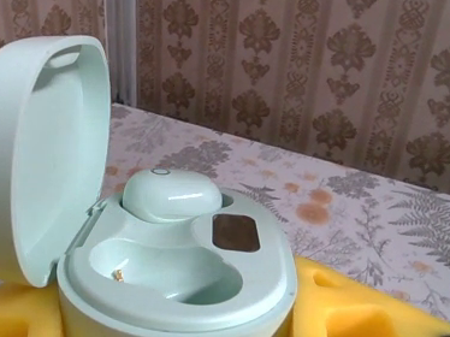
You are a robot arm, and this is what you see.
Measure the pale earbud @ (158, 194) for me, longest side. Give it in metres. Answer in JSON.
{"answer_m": 0.020}
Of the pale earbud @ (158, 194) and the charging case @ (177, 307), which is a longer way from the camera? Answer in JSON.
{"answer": "pale earbud"}
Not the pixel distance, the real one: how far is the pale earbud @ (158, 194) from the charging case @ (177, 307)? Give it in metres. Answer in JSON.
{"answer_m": 0.032}
